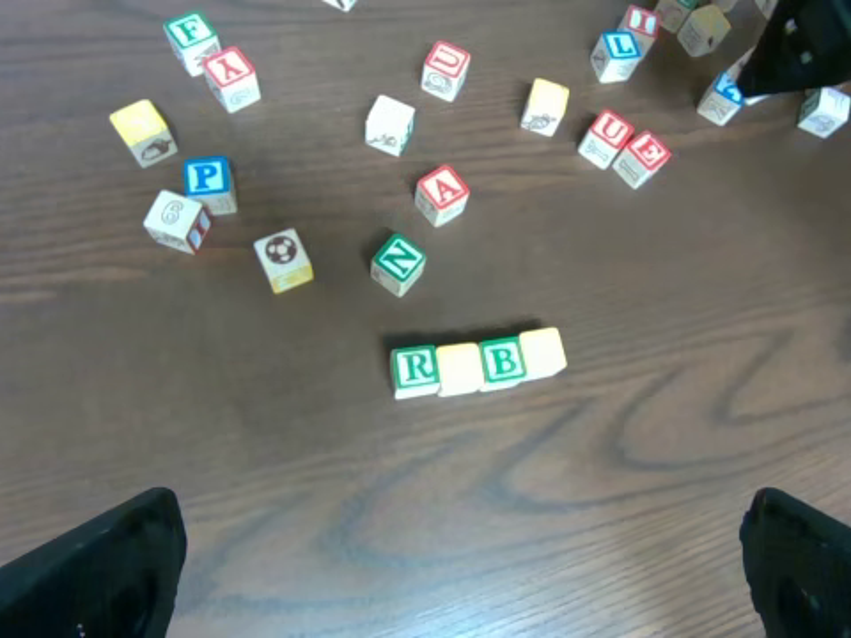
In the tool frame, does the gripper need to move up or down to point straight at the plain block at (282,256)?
Down
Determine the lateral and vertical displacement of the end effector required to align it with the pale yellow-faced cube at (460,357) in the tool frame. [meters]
Right 0.001 m, down 0.126 m
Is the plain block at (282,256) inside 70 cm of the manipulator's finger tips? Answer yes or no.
Yes
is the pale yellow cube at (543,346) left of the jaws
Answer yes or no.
No
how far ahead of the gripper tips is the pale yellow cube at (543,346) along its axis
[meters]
0.289 m
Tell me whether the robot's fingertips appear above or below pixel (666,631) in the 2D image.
Above
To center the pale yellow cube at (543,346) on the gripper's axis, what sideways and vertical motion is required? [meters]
Right 0.060 m, down 0.126 m
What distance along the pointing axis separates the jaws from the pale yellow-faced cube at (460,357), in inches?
10.8 in
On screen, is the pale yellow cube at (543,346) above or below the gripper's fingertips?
Above
